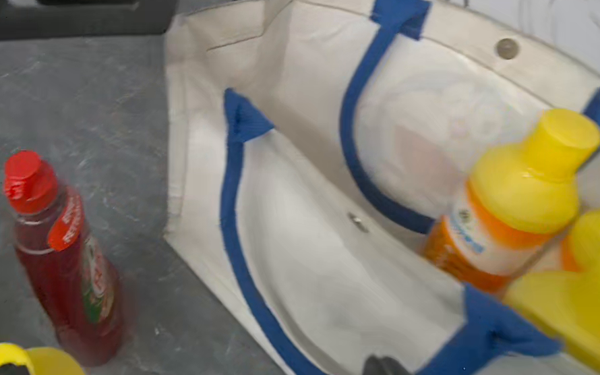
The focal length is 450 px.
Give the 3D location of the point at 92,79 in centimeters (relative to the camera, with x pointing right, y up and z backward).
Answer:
(-28.0, 13.4, -55.7)

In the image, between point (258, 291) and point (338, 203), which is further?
point (258, 291)

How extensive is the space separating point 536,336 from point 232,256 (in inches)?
7.59

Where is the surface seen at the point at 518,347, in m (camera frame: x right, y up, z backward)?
(0.077, -0.054, -0.201)

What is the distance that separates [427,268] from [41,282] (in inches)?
8.72

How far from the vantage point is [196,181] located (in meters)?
0.37

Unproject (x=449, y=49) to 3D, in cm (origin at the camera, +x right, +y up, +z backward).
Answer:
(10.3, 9.5, -35.1)

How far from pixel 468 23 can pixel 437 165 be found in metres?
0.11

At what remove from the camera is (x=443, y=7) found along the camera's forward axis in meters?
0.34

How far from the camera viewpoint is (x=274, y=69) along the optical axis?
15.16 inches

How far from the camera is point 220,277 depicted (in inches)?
16.85

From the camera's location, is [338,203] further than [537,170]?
No

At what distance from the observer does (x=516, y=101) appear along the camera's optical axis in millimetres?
342

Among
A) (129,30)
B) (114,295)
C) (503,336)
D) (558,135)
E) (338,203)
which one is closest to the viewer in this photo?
(129,30)

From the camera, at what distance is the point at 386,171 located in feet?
1.44

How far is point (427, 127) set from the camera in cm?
39.5

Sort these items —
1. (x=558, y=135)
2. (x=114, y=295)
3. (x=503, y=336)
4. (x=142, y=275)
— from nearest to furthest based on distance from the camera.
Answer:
1. (x=503, y=336)
2. (x=558, y=135)
3. (x=114, y=295)
4. (x=142, y=275)

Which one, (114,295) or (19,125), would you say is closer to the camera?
(114,295)

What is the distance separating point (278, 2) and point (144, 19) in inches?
7.34

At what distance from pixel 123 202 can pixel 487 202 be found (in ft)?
1.11

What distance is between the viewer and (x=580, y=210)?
1.071 ft

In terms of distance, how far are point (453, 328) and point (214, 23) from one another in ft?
0.68

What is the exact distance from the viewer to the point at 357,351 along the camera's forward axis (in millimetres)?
354
